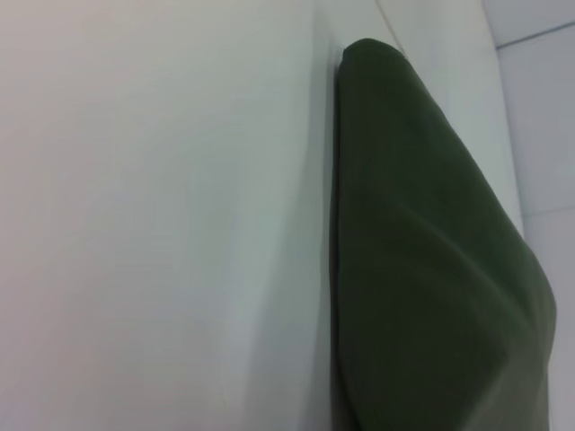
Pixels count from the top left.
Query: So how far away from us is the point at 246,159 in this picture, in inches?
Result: It's roughly 7.0 in from the lens.
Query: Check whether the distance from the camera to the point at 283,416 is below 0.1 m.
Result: no
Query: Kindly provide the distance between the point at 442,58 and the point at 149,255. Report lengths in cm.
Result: About 47.5 cm.
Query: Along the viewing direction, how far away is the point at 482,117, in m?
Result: It's about 0.717 m away.
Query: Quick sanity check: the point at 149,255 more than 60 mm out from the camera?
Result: yes
